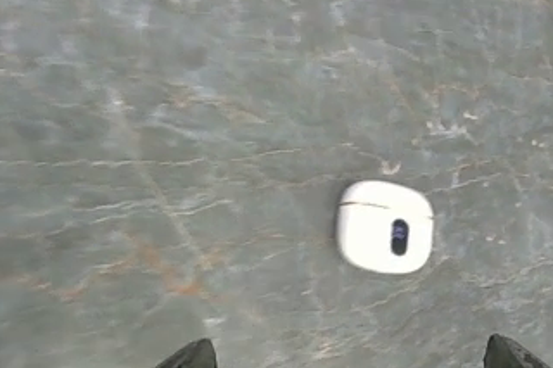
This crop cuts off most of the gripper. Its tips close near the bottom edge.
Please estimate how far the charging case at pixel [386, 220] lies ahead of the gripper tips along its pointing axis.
The charging case at pixel [386, 220]: 152 mm.

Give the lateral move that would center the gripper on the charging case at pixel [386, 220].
15 mm right or so.

